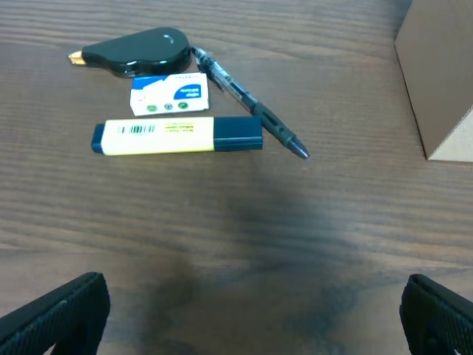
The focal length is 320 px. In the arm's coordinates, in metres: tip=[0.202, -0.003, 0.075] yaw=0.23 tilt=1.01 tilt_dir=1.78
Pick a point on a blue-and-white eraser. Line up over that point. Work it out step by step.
Blue-and-white eraser: at (166, 94)
Spot straight below the gripper: (245, 328)
Gap right in the image ≈ -0.062 m
Gap up in the image ≈ 0.152 m
Image right, in the arm's axes = (cos(yaw), sin(yaw)) = (cos(0.23), sin(0.23)) = (0.974, 0.228)
Image up, in the arm's axes = (-sin(yaw), cos(yaw)) = (-0.228, 0.974)
Move = gap right * image right + gap up * image up = -0.062 * (0.974, 0.228) + 0.152 * (-0.228, 0.974) = (-0.095, 0.134) m
New position = tip + move = (0.202, -0.003) + (-0.095, 0.134) = (0.107, 0.131) m
Length of the move = sqrt((-0.095)^2 + 0.134^2) = 0.164 m
Lined up before the move (within 0.02 m)? 0.164 >= 0.02, so no
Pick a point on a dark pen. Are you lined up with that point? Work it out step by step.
Dark pen: at (209, 67)
Spot straight below the gripper: (245, 328)
Gap right in the image ≈ -0.034 m
Gap up in the image ≈ 0.192 m
Image right, in the arm's axes = (cos(yaw), sin(yaw)) = (cos(0.23), sin(0.23)) = (0.974, 0.228)
Image up, in the arm's axes = (-sin(yaw), cos(yaw)) = (-0.228, 0.974)
Move = gap right * image right + gap up * image up = -0.034 * (0.974, 0.228) + 0.192 * (-0.228, 0.974) = (-0.077, 0.179) m
New position = tip + move = (0.202, -0.003) + (-0.077, 0.179) = (0.125, 0.176) m
Length of the move = sqrt((-0.077)^2 + 0.179^2) = 0.195 m
Lined up (within 0.02 m)? 0.195 >= 0.02, so no
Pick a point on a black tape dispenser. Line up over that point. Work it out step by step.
Black tape dispenser: at (150, 52)
Spot straight below the gripper: (245, 328)
Gap right in the image ≈ -0.081 m
Gap up in the image ≈ 0.196 m
Image right, in the arm's axes = (cos(yaw), sin(yaw)) = (cos(0.23), sin(0.23)) = (0.974, 0.228)
Image up, in the arm's axes = (-sin(yaw), cos(yaw)) = (-0.228, 0.974)
Move = gap right * image right + gap up * image up = -0.081 * (0.974, 0.228) + 0.196 * (-0.228, 0.974) = (-0.124, 0.172) m
New position = tip + move = (0.202, -0.003) + (-0.124, 0.172) = (0.078, 0.169) m
Length of the move = sqrt((-0.124)^2 + 0.172^2) = 0.212 m
Lined up before the move (within 0.02 m)? 0.212 >= 0.02, so no
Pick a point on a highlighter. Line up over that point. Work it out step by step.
Highlighter: at (150, 136)
Spot straight below the gripper: (245, 328)
Gap right in the image ≈ -0.067 m
Gap up in the image ≈ 0.114 m
Image right, in the arm's axes = (cos(yaw), sin(yaw)) = (cos(0.23), sin(0.23)) = (0.974, 0.228)
Image up, in the arm's axes = (-sin(yaw), cos(yaw)) = (-0.228, 0.974)
Move = gap right * image right + gap up * image up = -0.067 * (0.974, 0.228) + 0.114 * (-0.228, 0.974) = (-0.091, 0.096) m
New position = tip + move = (0.202, -0.003) + (-0.091, 0.096) = (0.111, 0.093) m
Length of the move = sqrt((-0.091)^2 + 0.096^2) = 0.132 m
Lined up before the move (within 0.02 m)? 0.132 >= 0.02, so no
